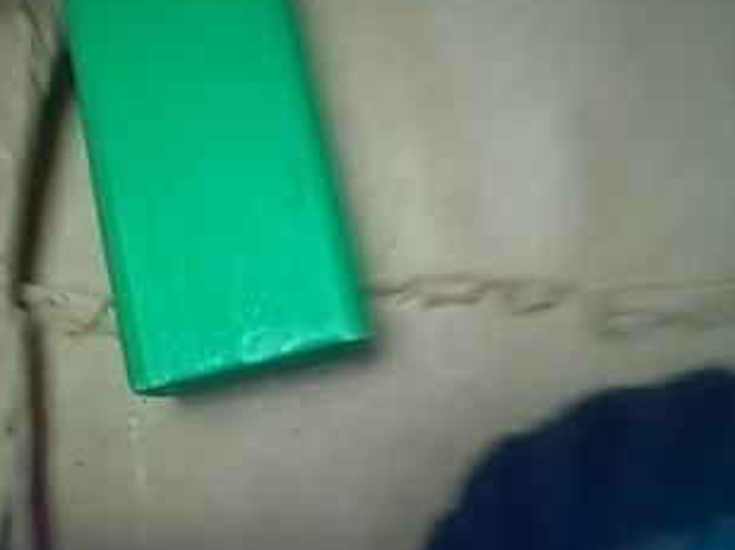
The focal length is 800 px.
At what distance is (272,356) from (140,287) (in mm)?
18

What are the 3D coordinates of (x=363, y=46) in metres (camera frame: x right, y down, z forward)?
(0.000, -0.031, 0.109)

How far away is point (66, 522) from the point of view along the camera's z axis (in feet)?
0.33

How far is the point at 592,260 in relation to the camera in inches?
4.13

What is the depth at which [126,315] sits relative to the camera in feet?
0.30

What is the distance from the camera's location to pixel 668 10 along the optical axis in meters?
0.11

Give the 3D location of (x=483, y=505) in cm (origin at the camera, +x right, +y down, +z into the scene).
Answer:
(1.5, 2.9, 10.0)

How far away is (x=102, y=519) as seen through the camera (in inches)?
4.01

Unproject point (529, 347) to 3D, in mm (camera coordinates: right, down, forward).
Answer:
(21, 9, 104)

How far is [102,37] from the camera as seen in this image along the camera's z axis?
97 mm

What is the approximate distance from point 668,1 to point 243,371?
0.246ft

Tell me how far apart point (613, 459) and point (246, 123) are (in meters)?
0.06

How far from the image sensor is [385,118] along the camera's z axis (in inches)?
4.25

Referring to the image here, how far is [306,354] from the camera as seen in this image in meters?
0.09

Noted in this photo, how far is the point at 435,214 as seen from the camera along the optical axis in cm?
10.6

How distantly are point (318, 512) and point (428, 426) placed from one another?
1.8 cm

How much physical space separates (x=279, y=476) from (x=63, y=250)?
42mm
